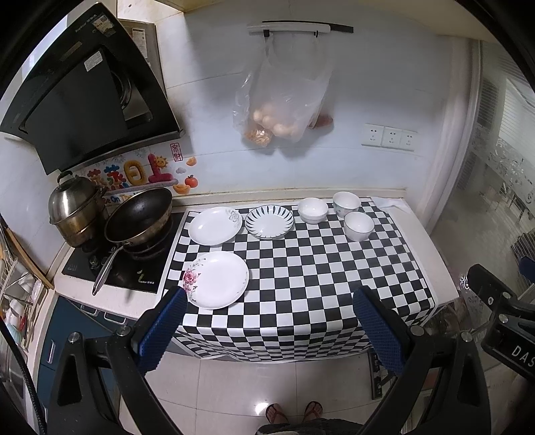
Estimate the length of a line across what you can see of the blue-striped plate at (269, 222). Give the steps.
True size ~ 15.6 cm
Edges: (244, 222), (293, 222)
Size in the image = 293 - 244 = 49 px
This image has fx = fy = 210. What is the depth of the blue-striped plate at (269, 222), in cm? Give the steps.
Distance = focal length * true size / size in the image = 210 * 15.6 / 49 = 66.9 cm
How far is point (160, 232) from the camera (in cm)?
57.2
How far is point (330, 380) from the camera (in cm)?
83.5
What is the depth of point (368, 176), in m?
0.71
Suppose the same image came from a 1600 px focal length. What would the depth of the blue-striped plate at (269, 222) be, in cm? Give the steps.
Distance = focal length * true size / size in the image = 1600 * 15.6 / 49 = 509.4 cm
